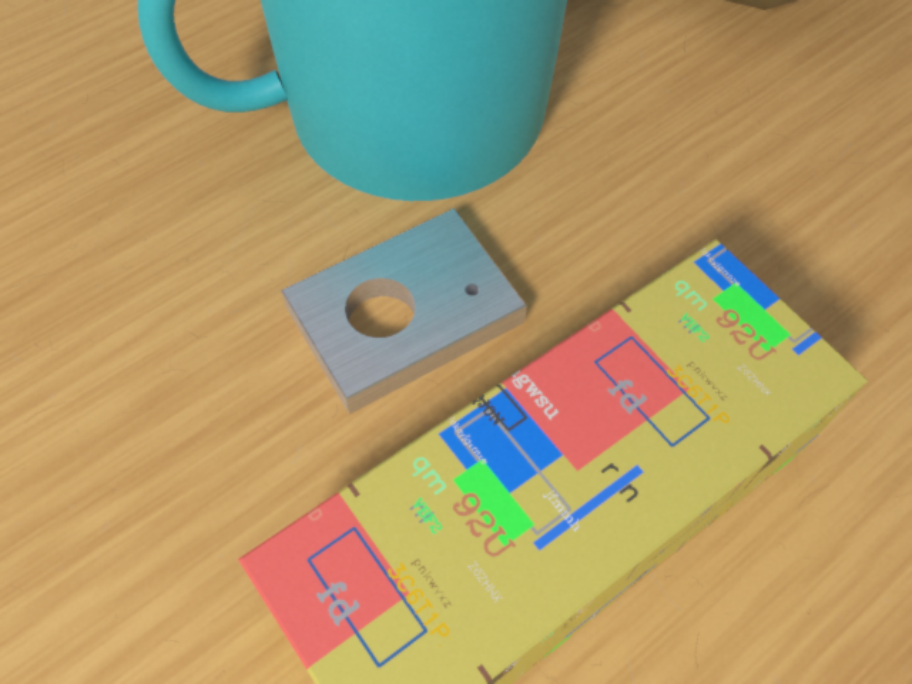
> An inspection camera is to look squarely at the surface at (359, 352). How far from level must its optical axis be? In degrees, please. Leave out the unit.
90
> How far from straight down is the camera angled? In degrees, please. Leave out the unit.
29
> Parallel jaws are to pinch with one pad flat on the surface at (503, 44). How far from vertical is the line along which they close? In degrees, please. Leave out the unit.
89
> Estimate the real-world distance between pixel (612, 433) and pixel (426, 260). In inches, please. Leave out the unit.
3.6
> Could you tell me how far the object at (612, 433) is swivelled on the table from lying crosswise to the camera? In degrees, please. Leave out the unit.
36
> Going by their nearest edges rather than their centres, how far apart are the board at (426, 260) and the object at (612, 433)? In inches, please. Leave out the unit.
1.1
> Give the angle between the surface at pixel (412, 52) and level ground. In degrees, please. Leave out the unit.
89
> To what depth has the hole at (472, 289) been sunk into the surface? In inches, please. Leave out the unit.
0.2
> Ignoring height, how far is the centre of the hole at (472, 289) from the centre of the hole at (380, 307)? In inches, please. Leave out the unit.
1.1
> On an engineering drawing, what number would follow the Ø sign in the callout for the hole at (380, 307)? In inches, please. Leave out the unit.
0.8
